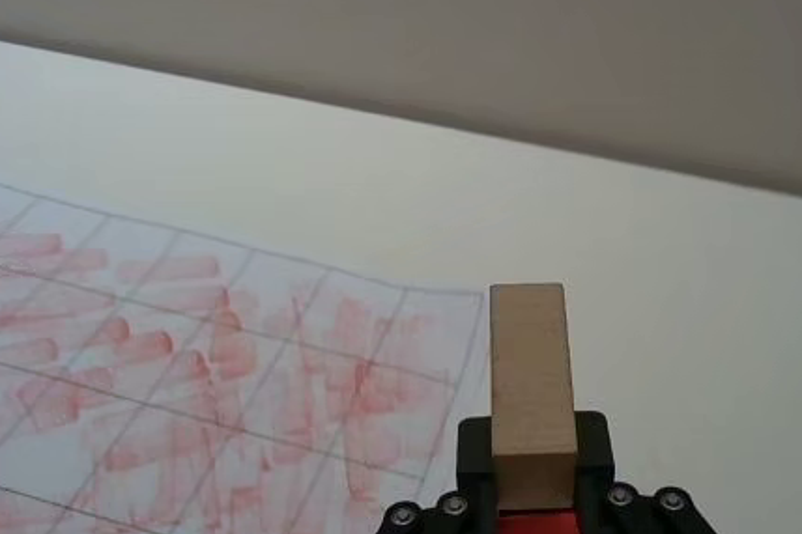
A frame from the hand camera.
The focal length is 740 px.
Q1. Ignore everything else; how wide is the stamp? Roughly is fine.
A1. 19mm

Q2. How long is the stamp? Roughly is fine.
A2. around 52mm

